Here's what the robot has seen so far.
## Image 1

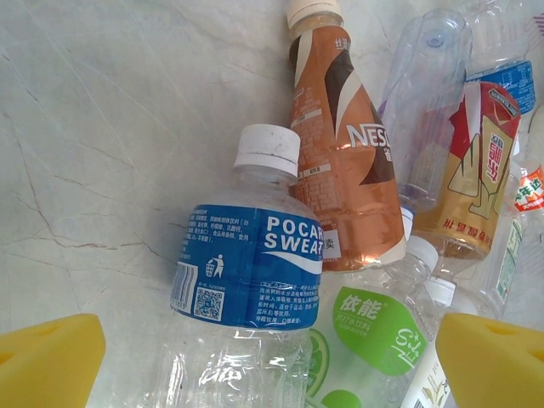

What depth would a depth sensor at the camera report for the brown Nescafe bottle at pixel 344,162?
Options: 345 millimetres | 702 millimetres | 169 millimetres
169 millimetres
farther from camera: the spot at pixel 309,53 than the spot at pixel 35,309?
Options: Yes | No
Yes
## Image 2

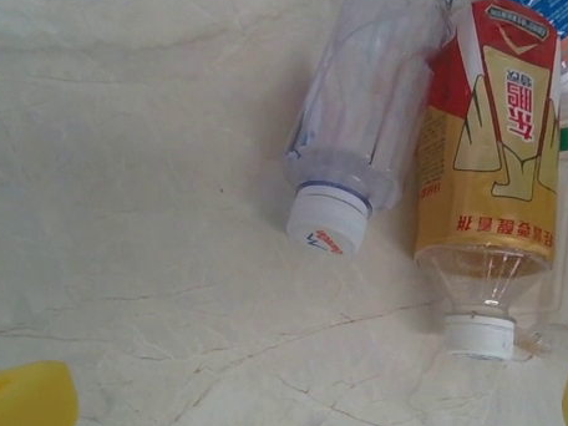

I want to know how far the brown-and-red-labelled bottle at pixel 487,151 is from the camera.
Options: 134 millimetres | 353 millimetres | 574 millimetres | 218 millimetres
218 millimetres
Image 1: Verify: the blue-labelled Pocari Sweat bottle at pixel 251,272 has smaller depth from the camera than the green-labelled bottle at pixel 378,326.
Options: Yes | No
Yes
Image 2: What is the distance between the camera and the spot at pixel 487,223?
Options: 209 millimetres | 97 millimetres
209 millimetres
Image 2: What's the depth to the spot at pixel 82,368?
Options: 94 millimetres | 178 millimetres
178 millimetres
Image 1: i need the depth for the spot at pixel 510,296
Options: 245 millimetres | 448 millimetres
448 millimetres
